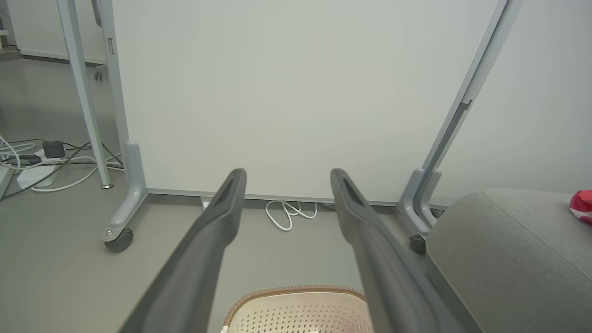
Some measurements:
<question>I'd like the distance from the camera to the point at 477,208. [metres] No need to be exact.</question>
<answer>0.52</answer>
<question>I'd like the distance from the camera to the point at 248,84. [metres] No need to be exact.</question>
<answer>0.60</answer>
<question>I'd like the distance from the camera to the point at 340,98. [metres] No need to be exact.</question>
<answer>0.65</answer>
